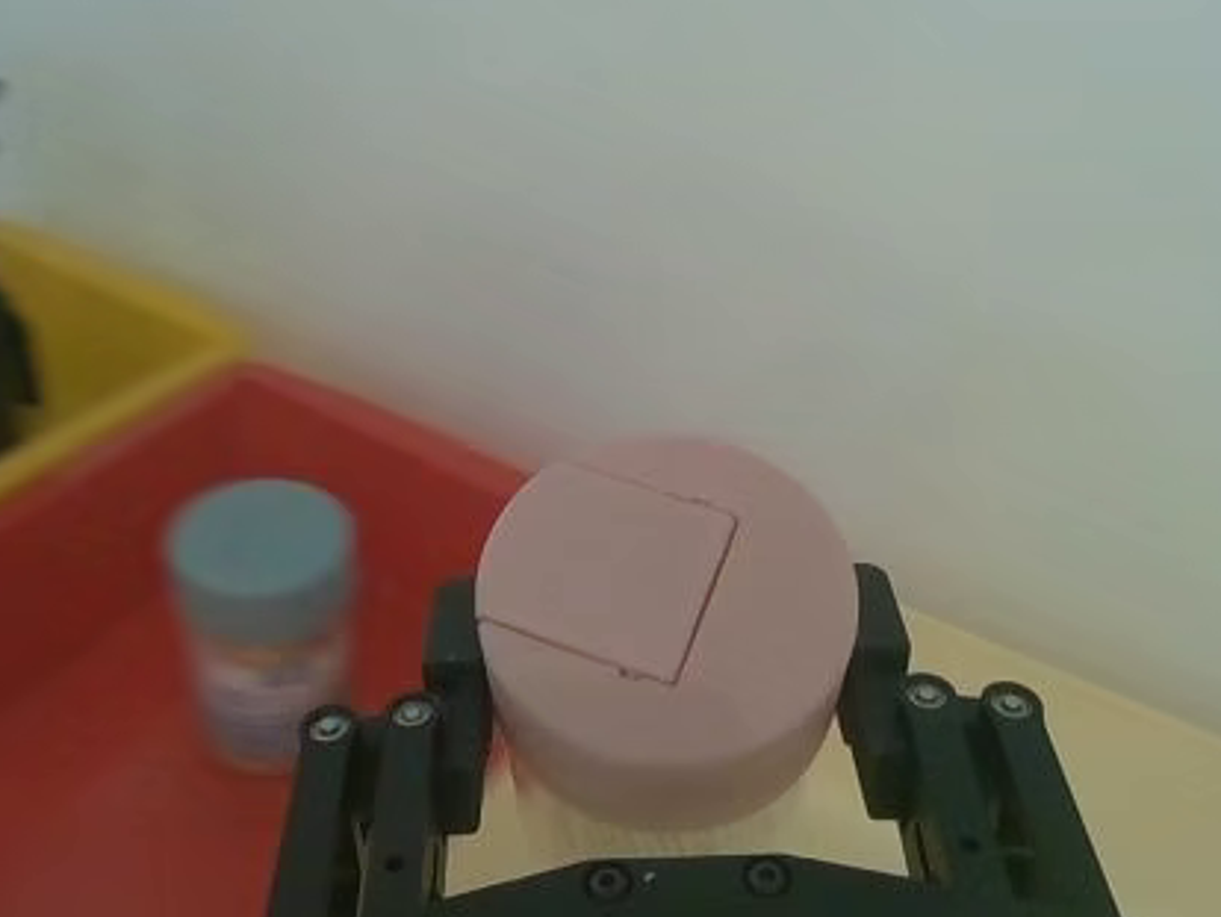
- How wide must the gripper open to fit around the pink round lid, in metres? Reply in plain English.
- I'd say 0.049 m.
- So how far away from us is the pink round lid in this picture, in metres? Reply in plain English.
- Maybe 0.157 m.
